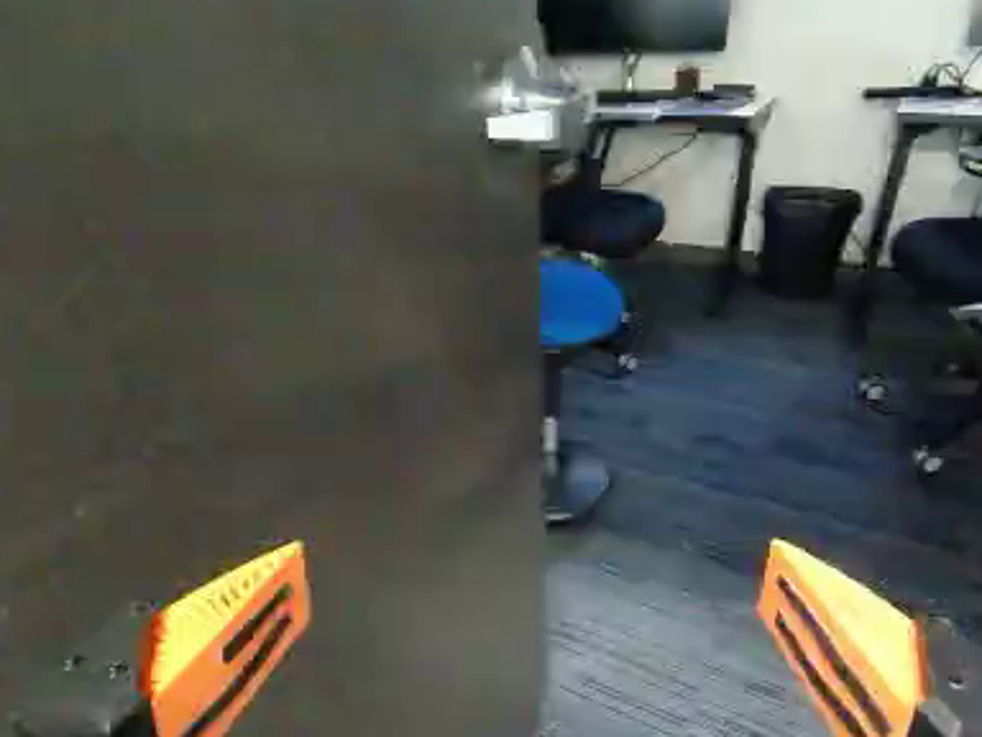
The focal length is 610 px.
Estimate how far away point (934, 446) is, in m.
1.642
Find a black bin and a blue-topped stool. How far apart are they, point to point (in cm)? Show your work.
Black bin: at (809, 216), depth ~ 244.7 cm
Blue-topped stool: at (581, 303), depth ~ 126.9 cm
Gap across the image ~ 118.5 cm
Depth gap = 244.7 - 126.9 = 117.8 cm
Distance = sqrt(gap across the image**2 + depth gap**2) = sqrt(118.5**2 + 117.8**2) = 167.1 cm
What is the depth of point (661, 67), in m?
2.628
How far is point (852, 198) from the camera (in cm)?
247.5
